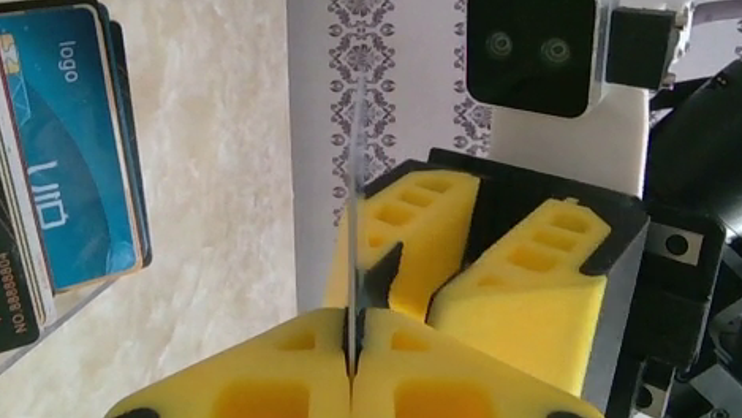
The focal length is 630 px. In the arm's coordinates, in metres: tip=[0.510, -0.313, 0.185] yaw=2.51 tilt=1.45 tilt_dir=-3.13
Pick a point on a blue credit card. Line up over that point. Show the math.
Blue credit card: at (53, 48)
Spot straight below the gripper: left of the picture
Error right in the picture ≈ 0.055 m
Error up in the picture ≈ 0.067 m
Picture right, in the arm's axes = (cos(yaw), sin(yaw)) = (cos(2.51), sin(2.51)) = (-0.807, 0.590)
Picture up, in the arm's axes = (-sin(yaw), cos(yaw)) = (-0.590, -0.807)
Move = error right · picture right + error up · picture up = 0.055 · (-0.807, 0.590) + 0.067 · (-0.590, -0.807) = (-0.084, -0.022) m
Goal = tip + move = (0.510, -0.313) + (-0.084, -0.022) = (0.426, -0.335) m
Distance to move = √((-0.084)² + (-0.022)²) = 0.087 m
Lined up before the move (within 0.02 m)? 0.087 ≥ 0.02, so no
